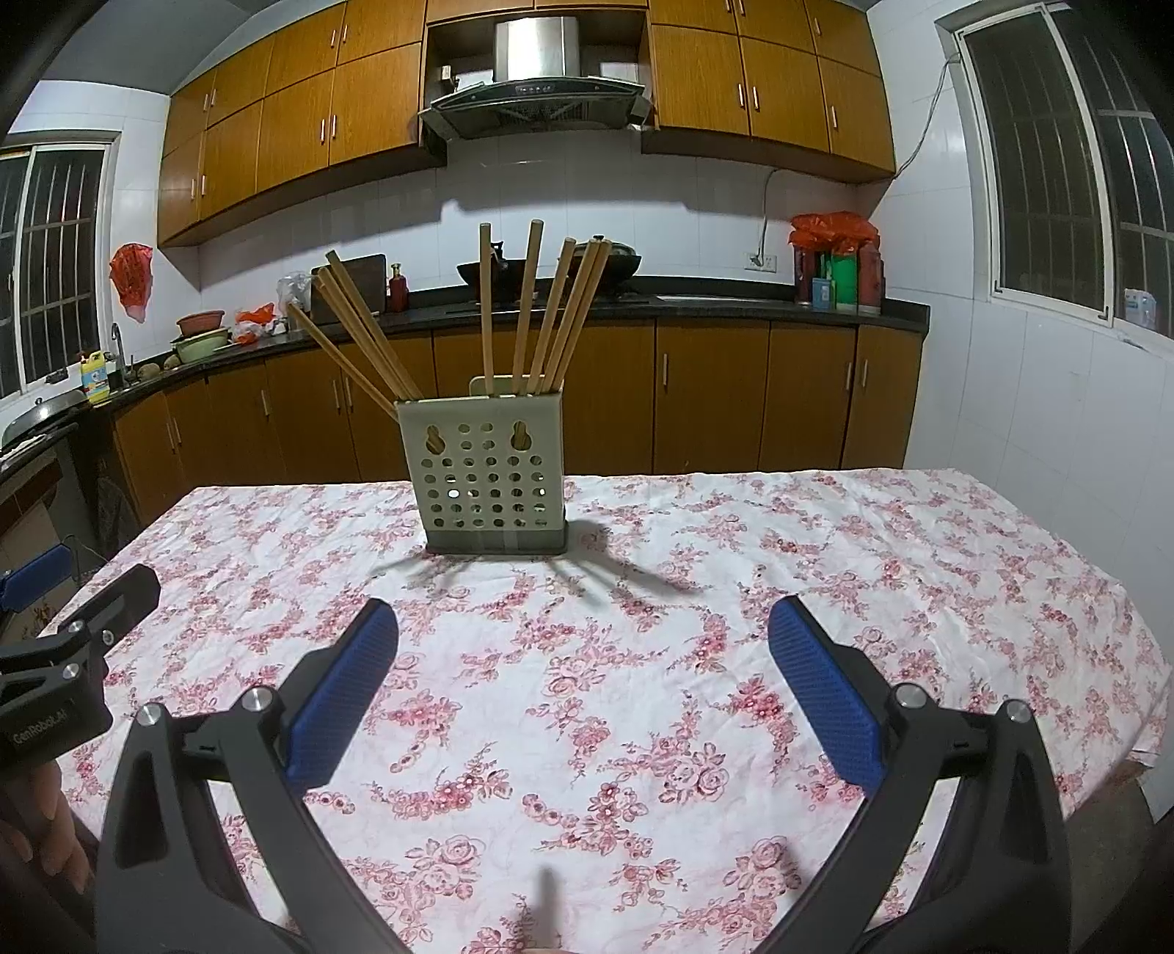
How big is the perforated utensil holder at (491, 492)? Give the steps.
Real size ~ 15.6 cm
Edge pixels: (477, 377), (484, 552)
Size in pixels = sqrt((484 - 477)**2 + (552 - 377)**2) = 175 px
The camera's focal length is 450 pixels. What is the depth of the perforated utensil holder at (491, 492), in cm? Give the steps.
Distance from the camera = focal length * real size / size in pixels = 450 * 15.6 / 175 = 40.1 cm
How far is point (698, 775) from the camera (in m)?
0.193
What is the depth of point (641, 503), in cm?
47.5
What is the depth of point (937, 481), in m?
0.507
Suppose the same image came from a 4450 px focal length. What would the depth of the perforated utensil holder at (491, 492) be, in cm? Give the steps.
Distance from the camera = focal length * real size / size in pixels = 4450 * 15.6 / 175 = 396.7 cm
